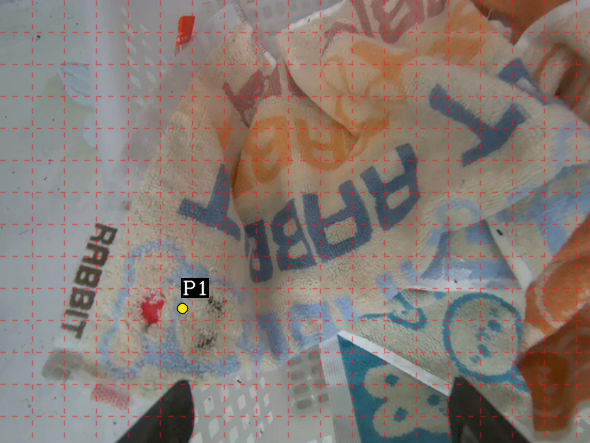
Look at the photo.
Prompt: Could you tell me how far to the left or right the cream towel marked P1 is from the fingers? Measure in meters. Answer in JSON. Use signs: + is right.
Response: {"right_m": -0.059}

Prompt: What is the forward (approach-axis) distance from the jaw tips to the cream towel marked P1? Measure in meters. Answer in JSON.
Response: {"answer_m": 0.045}

